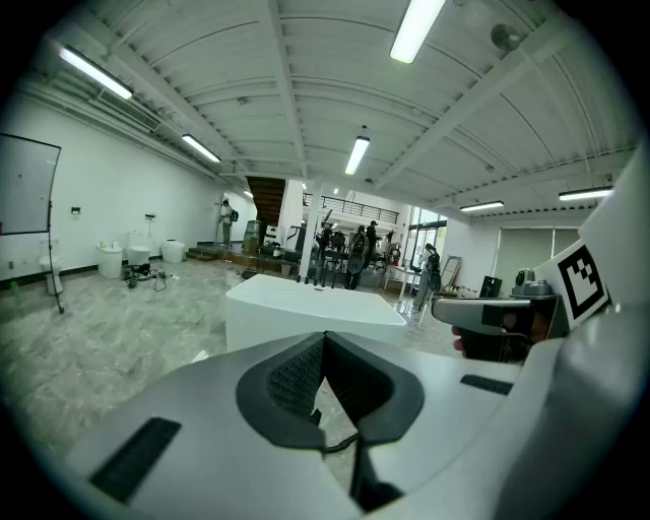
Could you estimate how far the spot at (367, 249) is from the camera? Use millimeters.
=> about 3240 millimeters
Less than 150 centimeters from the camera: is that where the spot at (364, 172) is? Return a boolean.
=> false
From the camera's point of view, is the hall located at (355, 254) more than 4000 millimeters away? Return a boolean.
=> false
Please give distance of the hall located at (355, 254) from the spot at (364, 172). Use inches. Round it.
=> about 89 inches
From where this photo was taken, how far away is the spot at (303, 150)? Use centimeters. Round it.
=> about 290 centimeters
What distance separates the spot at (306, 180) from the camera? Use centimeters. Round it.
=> about 422 centimeters
